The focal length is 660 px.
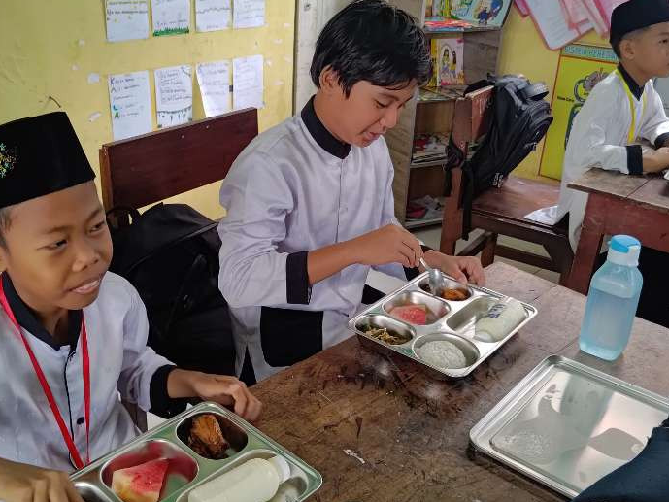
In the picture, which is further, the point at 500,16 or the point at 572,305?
the point at 500,16

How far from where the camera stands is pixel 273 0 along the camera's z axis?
357 centimetres

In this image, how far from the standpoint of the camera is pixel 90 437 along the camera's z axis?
134 cm

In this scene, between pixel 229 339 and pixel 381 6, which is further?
pixel 229 339

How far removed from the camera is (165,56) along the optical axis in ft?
10.4

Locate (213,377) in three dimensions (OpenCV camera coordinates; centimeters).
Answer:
(-23, 24, 124)

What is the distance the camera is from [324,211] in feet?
5.81

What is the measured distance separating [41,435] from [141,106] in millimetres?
2221

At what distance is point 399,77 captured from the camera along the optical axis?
1504mm

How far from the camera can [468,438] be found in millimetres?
1158

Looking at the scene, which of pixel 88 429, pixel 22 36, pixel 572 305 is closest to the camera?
pixel 88 429

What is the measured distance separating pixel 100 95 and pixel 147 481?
236 centimetres

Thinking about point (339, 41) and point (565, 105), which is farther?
point (565, 105)

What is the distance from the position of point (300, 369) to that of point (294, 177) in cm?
54

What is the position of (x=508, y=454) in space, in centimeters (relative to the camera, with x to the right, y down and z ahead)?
(29, 34, 111)

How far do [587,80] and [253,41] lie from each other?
2.06 m

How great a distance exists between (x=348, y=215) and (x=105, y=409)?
83cm

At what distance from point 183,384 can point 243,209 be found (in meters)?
0.49

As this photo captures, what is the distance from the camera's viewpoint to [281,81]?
3.82 metres

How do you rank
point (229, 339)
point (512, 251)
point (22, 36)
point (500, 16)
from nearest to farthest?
1. point (229, 339)
2. point (22, 36)
3. point (512, 251)
4. point (500, 16)

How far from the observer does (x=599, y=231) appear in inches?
99.8

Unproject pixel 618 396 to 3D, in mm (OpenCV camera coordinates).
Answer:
(546, 280, 1300)

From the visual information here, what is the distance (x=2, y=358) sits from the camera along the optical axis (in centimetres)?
114
